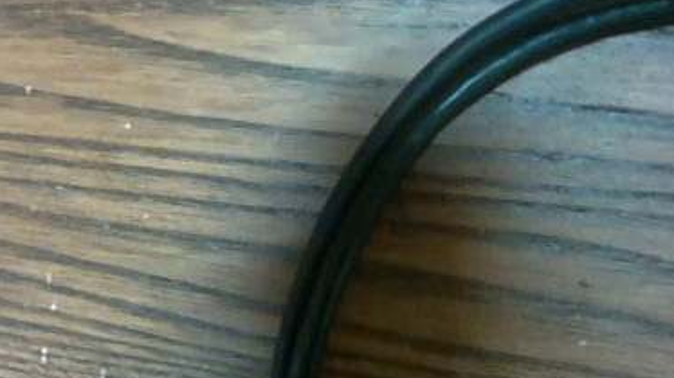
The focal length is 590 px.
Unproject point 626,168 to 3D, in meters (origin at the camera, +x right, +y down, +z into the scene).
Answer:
(0.045, -0.003, 0.093)

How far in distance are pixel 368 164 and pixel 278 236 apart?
20 millimetres

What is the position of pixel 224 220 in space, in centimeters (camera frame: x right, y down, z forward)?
(-2.0, 0.6, 10.3)

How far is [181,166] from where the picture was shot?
0.104m

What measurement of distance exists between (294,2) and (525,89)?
41mm

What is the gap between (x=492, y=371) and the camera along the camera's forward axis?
3.80 inches

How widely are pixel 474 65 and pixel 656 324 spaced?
0.163 ft

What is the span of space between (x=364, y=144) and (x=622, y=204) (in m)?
0.042

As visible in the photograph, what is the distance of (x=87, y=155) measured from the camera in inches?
4.21

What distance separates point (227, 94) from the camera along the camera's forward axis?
0.103 meters

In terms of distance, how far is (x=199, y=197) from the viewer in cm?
10.4

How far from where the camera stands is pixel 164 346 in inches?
4.14

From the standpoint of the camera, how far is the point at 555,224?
0.095 metres

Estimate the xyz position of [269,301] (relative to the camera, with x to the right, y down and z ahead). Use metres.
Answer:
(-0.012, 0.020, 0.102)

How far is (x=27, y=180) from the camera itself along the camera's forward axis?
4.28 inches

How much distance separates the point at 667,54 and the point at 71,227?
10.5 cm

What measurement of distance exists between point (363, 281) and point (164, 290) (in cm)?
3.6

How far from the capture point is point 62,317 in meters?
0.108
